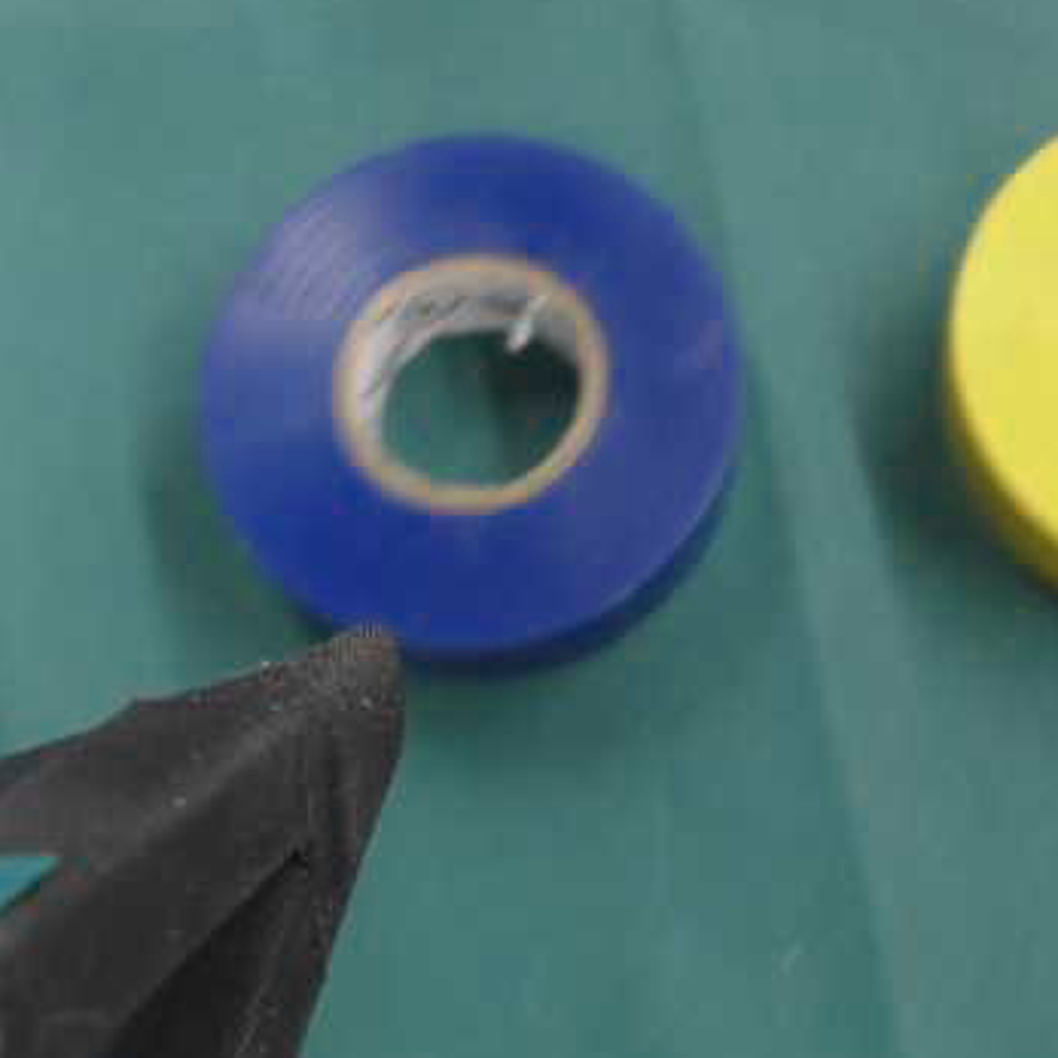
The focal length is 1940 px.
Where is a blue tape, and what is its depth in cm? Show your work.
Pixel: (501, 583)
Edge pixels: (229, 296), (717, 495)
Span in the image = sqrt((717 - 229)**2 + (495 - 296)**2) = 527 px
Actual span ~ 7.4 cm
Distance = focal length * actual span / span in the image = 1940 * 7.4 / 527 = 27.2 cm
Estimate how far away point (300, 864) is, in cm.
14.2
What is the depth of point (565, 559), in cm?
25.9
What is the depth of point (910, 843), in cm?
26.7
